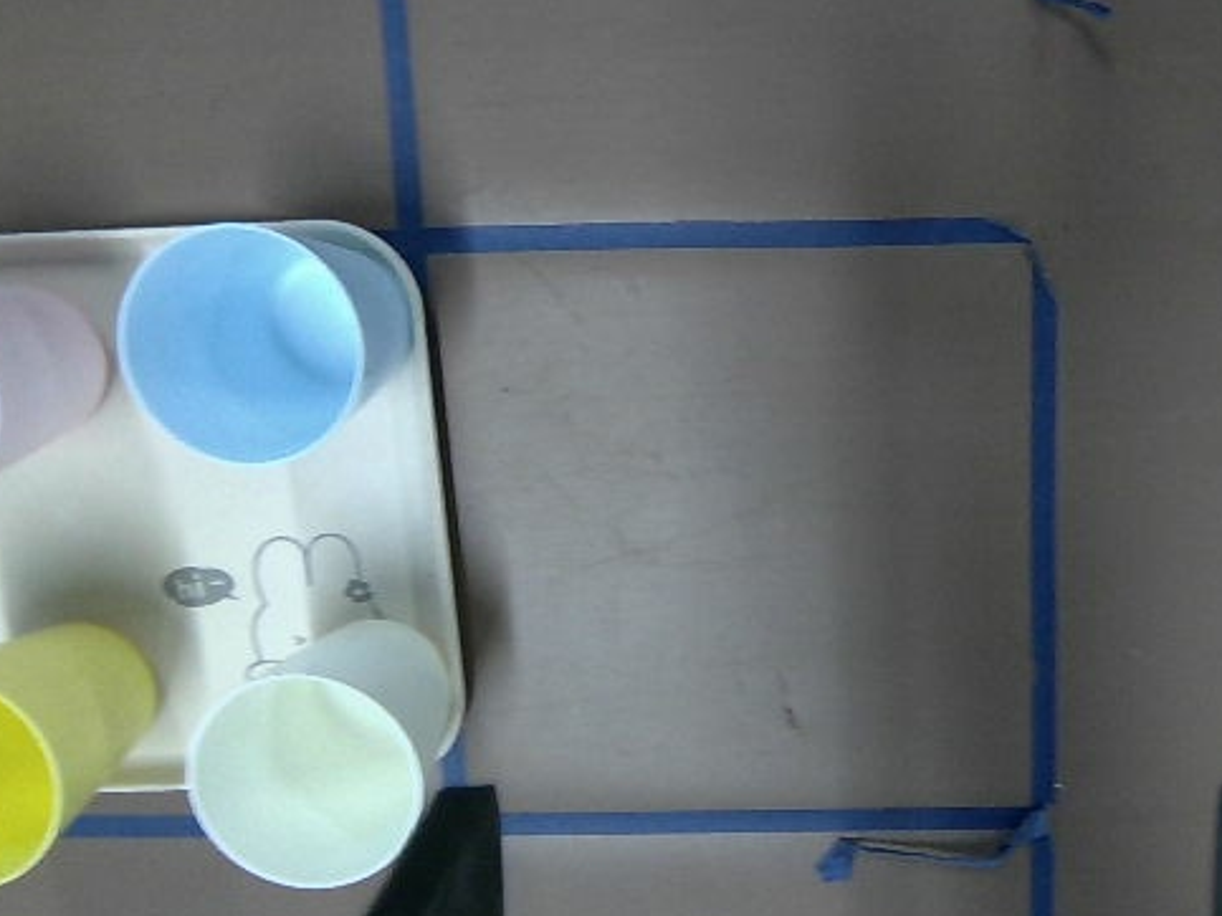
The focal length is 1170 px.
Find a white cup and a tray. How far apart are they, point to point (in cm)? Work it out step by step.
White cup: at (312, 760), depth ~ 42.8 cm
Tray: at (223, 565), depth ~ 46.4 cm
Difference across the image ~ 8.2 cm
Depth difference = 46.4 - 42.8 = 3.6 cm
Distance = sqrt(difference across the image**2 + depth difference**2) = sqrt(8.2**2 + 3.6**2) = 9.0 cm
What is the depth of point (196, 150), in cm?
43.9
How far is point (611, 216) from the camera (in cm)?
44.2
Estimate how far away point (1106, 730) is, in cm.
47.4
